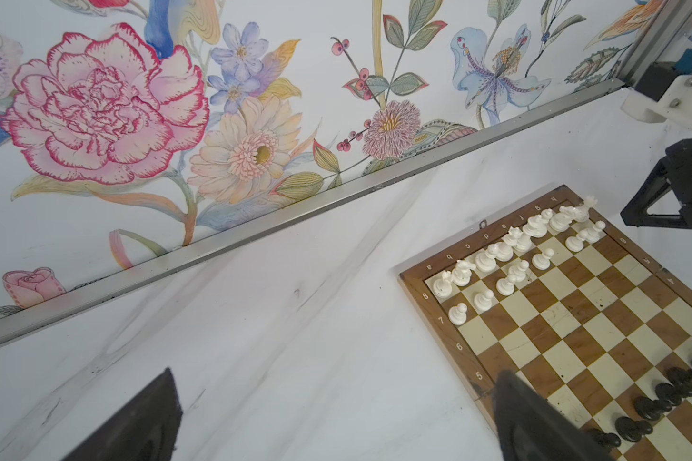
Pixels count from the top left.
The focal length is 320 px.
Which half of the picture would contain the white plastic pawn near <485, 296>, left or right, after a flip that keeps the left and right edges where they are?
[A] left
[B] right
B
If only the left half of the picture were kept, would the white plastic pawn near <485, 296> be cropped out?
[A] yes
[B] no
A
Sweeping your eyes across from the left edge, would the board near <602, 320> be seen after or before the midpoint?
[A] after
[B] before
A
